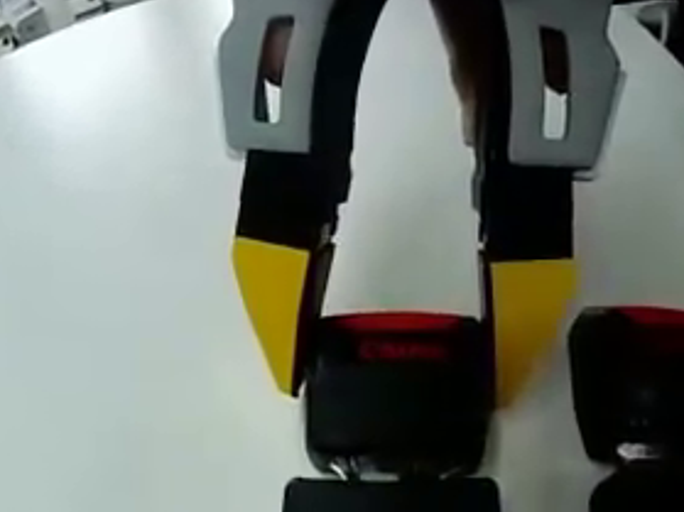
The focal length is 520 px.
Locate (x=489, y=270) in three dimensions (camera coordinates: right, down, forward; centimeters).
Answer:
(3.8, 0.3, 13.0)

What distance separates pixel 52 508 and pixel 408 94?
275 millimetres

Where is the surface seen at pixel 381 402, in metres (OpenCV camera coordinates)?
(0.010, 0.039, 0.134)

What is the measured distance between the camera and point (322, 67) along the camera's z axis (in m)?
0.121

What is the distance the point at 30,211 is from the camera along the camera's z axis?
0.891 feet

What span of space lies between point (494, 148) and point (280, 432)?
0.347 feet

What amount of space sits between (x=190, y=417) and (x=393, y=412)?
0.242 ft

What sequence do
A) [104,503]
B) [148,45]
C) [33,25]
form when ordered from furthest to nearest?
[33,25]
[148,45]
[104,503]

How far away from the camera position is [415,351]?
0.139 metres

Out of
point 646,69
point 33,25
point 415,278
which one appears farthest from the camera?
point 33,25

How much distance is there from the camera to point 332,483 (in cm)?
11.1

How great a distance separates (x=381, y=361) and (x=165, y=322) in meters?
0.098

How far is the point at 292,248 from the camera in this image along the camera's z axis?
133 millimetres

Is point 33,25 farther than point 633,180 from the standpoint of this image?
Yes

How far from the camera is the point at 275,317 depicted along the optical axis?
141mm

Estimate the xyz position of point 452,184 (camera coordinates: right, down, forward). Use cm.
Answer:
(5.0, -3.4, 23.4)

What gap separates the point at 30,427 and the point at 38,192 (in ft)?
0.565

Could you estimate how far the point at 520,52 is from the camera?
0.364 ft

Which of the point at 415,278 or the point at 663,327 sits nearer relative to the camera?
the point at 663,327

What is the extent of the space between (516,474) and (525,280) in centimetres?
6.0

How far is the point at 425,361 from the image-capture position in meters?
0.137

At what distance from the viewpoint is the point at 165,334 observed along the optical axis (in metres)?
0.191

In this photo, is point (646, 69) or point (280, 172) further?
point (646, 69)
